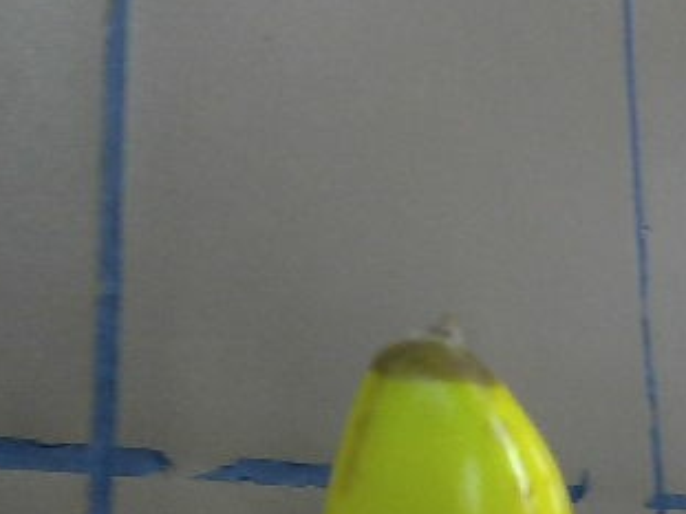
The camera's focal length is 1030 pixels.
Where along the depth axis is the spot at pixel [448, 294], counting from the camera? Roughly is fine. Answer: about 51 cm
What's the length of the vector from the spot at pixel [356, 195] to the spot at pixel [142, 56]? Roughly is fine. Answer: about 12 cm
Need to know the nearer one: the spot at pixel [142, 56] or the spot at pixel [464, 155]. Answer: the spot at pixel [142, 56]
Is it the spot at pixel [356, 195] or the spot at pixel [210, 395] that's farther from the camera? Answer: the spot at pixel [356, 195]
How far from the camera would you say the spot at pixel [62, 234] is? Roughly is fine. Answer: about 36 cm
